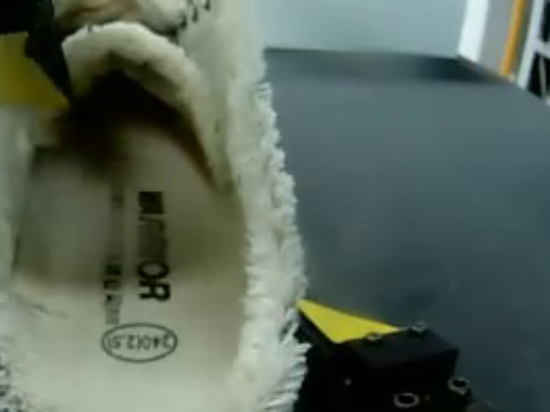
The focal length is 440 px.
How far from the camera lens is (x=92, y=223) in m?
0.119

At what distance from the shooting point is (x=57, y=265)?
0.106 meters

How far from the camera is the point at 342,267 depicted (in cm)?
16.5

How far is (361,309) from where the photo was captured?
14.9 cm

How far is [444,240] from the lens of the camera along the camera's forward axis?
19.0 cm

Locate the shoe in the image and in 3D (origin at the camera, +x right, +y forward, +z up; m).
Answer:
(132,209), at (-0.042, 0.126, -0.001)

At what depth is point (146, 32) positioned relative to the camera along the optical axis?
116mm

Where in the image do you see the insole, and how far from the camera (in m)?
[138,294], 0.107 m

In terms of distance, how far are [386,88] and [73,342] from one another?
31.9 cm

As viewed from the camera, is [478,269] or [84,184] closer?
[84,184]

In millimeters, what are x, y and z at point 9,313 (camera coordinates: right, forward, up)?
(-54, 79, -24)

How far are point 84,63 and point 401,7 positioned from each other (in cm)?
40.2

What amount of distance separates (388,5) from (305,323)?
40.7cm

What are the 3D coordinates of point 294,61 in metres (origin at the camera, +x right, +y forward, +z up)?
(0.021, 0.372, 0.124)

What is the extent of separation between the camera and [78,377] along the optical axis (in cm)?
8.3

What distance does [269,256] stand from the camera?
8.8 cm

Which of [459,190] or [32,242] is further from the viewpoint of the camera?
[459,190]

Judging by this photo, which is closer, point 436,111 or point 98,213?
point 98,213
